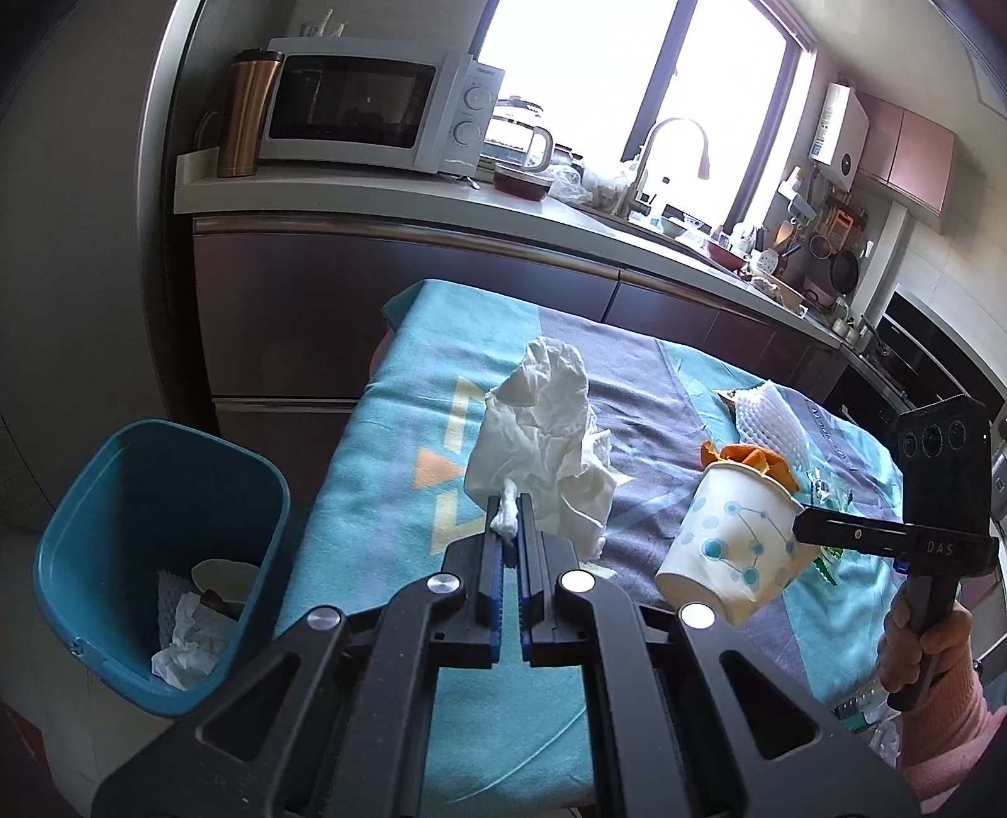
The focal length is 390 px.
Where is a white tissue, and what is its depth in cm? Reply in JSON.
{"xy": [540, 438], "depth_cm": 13.7}
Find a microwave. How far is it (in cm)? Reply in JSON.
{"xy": [410, 106], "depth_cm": 49.9}
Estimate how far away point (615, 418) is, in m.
0.310
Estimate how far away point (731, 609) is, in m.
0.146
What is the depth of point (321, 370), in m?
0.590
